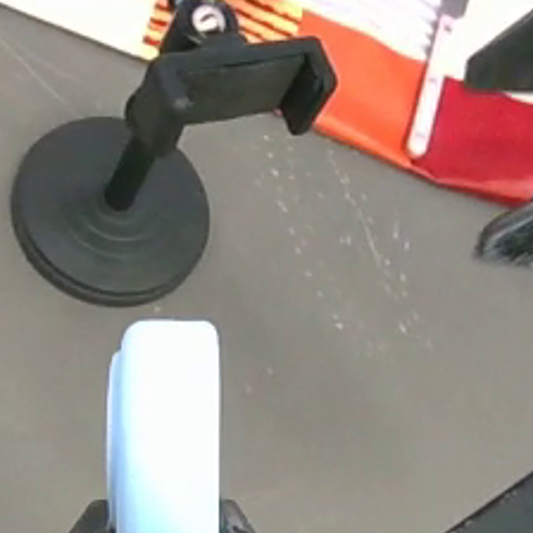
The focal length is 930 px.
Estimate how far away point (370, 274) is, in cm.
56.6
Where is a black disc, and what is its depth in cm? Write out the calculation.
Position in the image: (105, 258)
Edges: (19, 168), (196, 261)
Size in the image = √((196 - 19)² + (261 - 168)²) = 200 px
Real size ≈ 11.0 cm
Distance = focal length × real size / size in the image = 930 × 11.0 / 200 = 51.1 cm
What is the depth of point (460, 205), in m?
0.597
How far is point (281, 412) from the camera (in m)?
0.527
